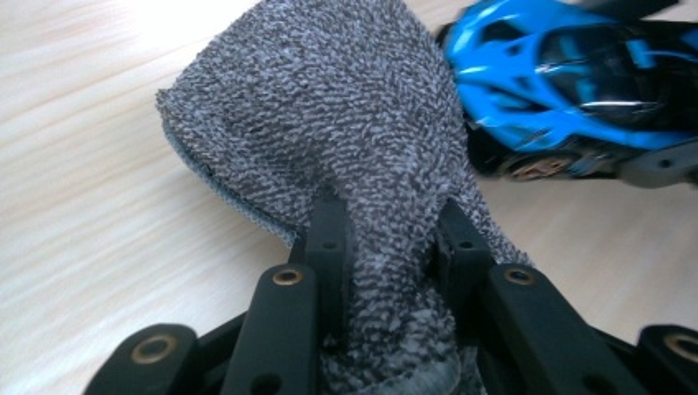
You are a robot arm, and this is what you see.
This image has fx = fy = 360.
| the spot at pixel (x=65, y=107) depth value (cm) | 15 |
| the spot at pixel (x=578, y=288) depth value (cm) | 17 |
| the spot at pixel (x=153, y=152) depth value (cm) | 16 |
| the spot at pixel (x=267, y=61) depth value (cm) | 10 |
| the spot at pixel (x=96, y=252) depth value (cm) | 13 |
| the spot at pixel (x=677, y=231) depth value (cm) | 20 |
